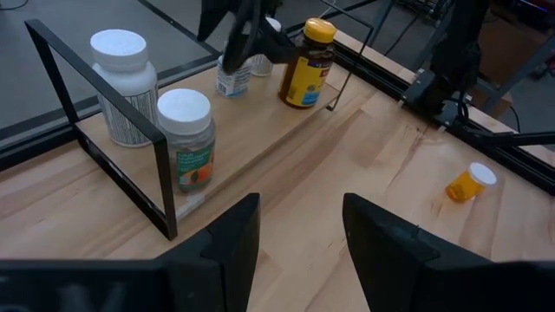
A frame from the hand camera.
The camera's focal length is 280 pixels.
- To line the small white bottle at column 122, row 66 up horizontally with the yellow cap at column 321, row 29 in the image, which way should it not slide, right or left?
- Left
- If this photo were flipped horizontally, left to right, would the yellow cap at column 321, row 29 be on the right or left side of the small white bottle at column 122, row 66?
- Left
